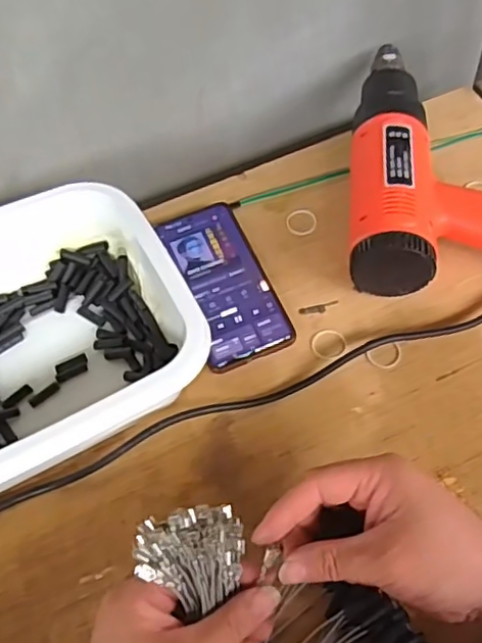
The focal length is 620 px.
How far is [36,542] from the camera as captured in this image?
1.526 feet

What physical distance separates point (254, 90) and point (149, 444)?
1.244 feet

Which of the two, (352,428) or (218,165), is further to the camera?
(218,165)

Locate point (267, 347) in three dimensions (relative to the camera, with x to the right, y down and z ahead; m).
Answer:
(0.023, 0.023, 0.521)

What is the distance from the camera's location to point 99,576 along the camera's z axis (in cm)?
44.0

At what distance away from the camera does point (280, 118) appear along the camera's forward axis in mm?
700

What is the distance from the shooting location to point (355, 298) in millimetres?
545

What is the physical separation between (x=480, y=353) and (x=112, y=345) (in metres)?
0.301

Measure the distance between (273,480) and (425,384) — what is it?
145 mm

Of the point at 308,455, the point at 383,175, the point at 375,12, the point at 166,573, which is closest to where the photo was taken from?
the point at 166,573

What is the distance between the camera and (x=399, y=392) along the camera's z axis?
487 mm

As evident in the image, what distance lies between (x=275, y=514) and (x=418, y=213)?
0.913 feet

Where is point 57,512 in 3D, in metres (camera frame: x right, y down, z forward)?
(-0.137, 0.145, 0.475)

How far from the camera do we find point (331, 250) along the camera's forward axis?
57.5 cm

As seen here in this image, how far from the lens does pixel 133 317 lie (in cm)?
53.3

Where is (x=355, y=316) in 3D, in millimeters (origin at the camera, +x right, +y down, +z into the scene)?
(100, -3, 534)

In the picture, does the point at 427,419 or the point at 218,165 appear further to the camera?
the point at 218,165

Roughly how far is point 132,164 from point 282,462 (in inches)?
13.94

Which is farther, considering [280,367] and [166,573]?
[280,367]

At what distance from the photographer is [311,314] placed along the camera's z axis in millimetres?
542

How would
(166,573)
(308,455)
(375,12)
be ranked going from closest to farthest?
(166,573), (308,455), (375,12)

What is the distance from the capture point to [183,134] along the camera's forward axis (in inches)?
25.97

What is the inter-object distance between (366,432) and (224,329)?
0.487 feet
